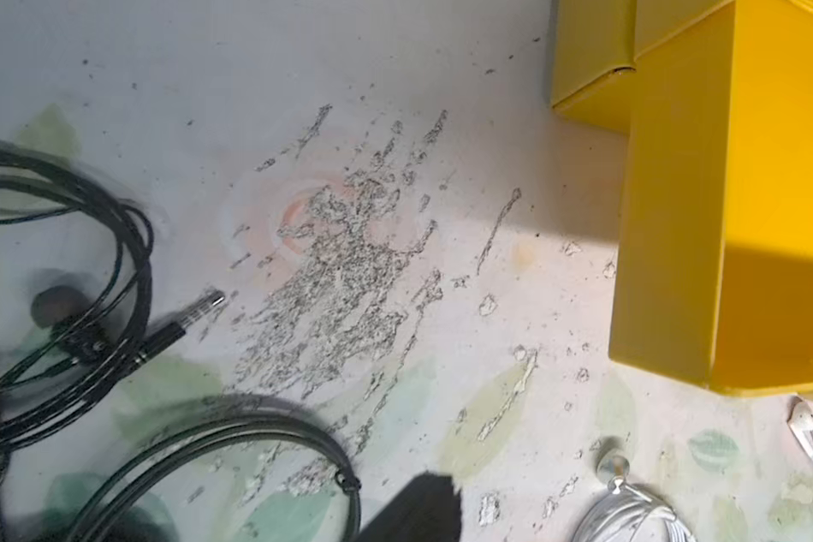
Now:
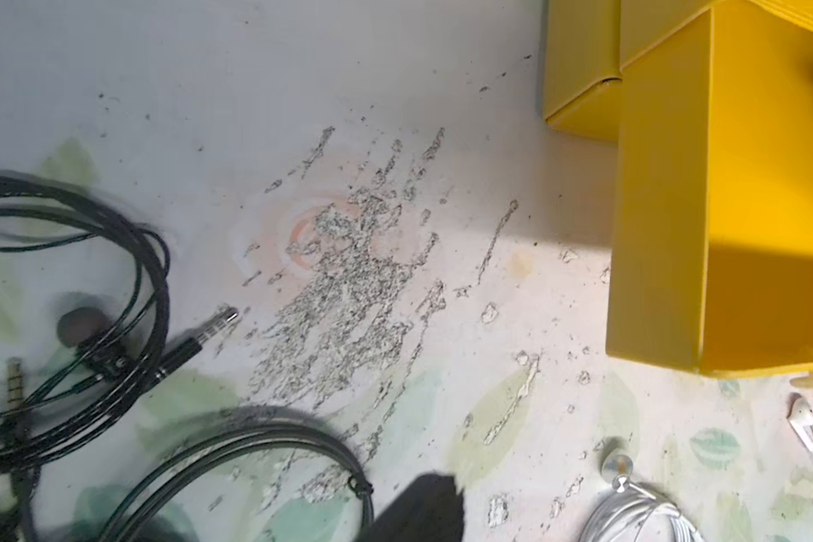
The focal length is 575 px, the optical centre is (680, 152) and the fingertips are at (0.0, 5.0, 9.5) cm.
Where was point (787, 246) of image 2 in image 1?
[804, 251]
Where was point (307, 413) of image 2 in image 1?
[294, 404]
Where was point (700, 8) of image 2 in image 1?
out of view
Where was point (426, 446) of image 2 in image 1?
[418, 441]
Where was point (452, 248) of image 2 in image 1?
[451, 236]
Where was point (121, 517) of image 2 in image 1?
[96, 507]
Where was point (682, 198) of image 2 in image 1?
[696, 197]
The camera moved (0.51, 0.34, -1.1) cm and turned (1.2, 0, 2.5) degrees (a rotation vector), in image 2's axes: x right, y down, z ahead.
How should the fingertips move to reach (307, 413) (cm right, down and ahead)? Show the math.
Same point in image 1: (294, 404)
Lens distortion: small, but non-square pixels can throw off triangulation
Depth by eye ≈ 21.8 cm
Right of the camera ≈ -14.1 cm
Down from the camera ≈ 9.2 cm
From the fingertips = (right, down, depth) - fingertips = (-14.1, 9.2, 21.8) - (0.0, 5.0, 9.5) = (-14.1, 4.2, 12.3) cm
Is that point where the fingertips would close? no
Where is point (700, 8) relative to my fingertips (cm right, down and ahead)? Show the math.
Same point in image 1: out of view, so can't triangulate
Depth by eye ≈ 18.9 cm
Right of the camera ≈ 0.7 cm
Down from the camera ≈ -4.4 cm
From the fingertips = (right, down, depth) - fingertips = (0.7, -4.4, 18.9) - (0.0, 5.0, 9.5) = (0.7, -9.4, 9.4) cm
Is that point where the fingertips would close? no
